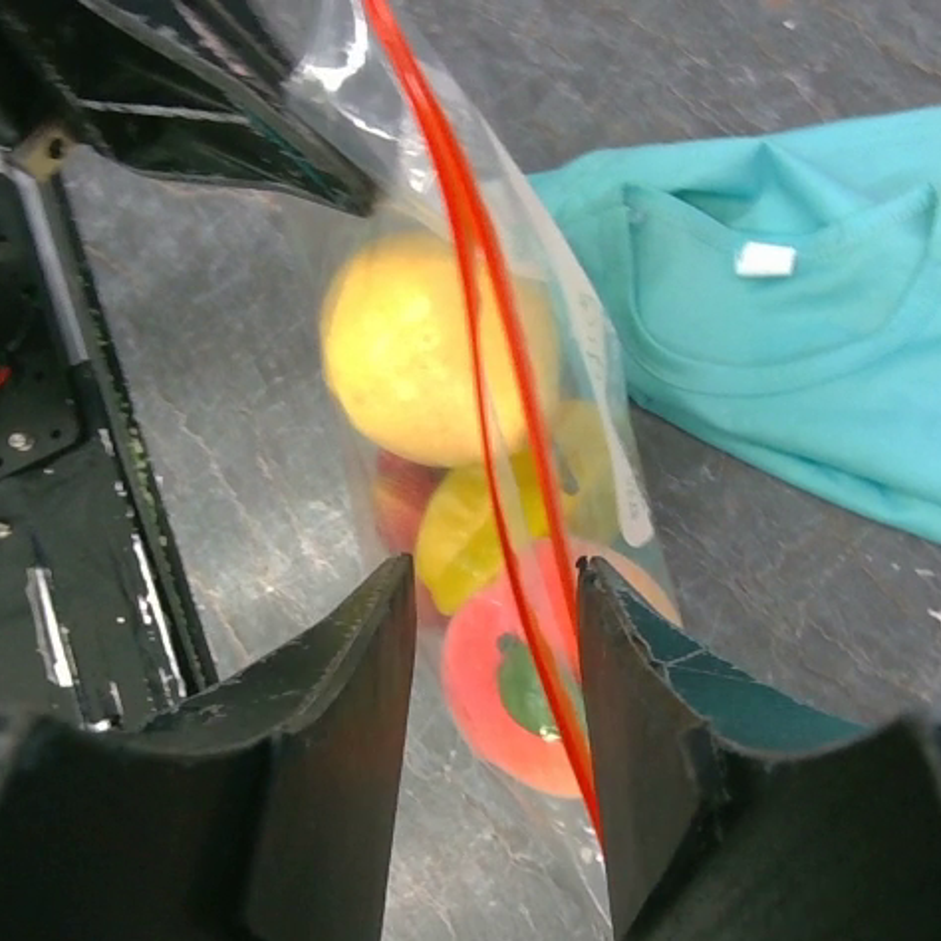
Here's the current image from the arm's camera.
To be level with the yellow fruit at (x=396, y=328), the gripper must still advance 10 cm.
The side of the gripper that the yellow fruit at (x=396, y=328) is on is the left.
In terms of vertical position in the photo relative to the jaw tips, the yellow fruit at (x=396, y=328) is further up.
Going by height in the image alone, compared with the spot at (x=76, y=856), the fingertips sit higher.
